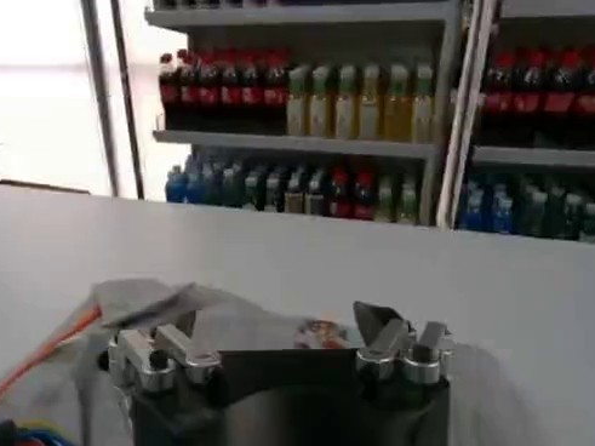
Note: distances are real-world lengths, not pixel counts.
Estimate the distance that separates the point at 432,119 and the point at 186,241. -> 91.4 cm
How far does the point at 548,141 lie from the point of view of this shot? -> 109.1 cm
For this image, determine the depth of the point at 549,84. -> 107.2 cm
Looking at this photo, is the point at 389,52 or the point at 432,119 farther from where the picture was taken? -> the point at 389,52
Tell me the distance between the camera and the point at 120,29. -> 114.2 cm
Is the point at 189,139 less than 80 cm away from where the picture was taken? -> no
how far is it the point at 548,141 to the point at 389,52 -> 59.0 cm
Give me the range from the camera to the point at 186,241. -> 43.6 cm
